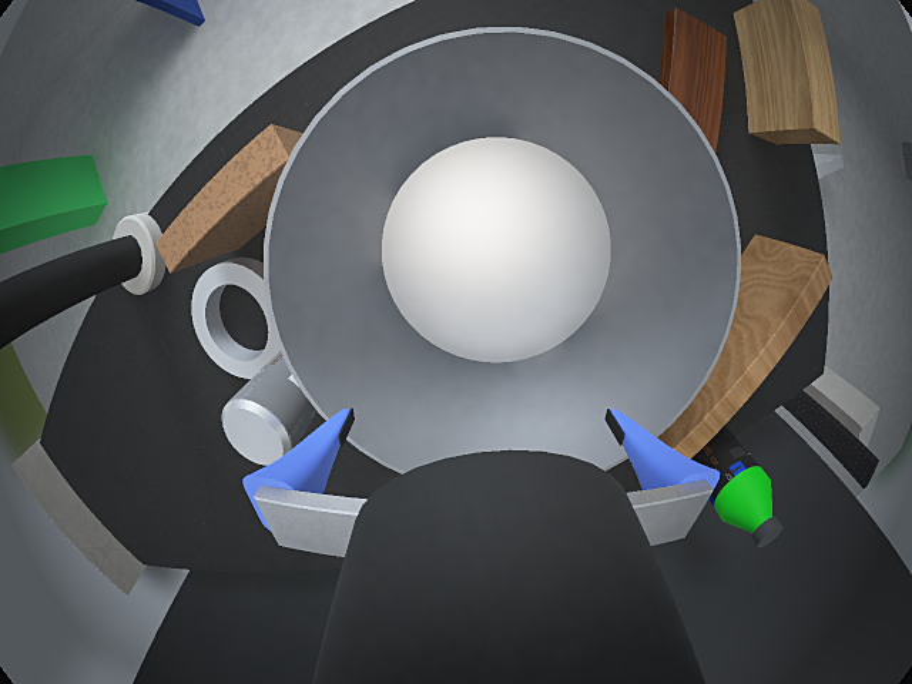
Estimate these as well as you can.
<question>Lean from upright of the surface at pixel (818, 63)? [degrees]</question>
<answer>90°</answer>
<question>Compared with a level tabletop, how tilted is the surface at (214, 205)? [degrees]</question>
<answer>0°</answer>
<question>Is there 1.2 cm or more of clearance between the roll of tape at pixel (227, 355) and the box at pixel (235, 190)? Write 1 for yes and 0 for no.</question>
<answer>0</answer>
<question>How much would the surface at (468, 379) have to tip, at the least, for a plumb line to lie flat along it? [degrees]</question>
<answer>18°</answer>
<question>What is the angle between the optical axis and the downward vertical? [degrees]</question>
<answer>24°</answer>
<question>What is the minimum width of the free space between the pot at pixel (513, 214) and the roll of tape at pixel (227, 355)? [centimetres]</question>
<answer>8.0 cm</answer>
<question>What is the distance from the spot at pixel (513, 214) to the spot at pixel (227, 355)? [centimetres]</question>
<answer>29.0 cm</answer>
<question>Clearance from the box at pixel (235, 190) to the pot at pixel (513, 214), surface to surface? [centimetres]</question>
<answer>2.2 cm</answer>
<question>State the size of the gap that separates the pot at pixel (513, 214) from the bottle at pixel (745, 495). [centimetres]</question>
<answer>16.5 cm</answer>
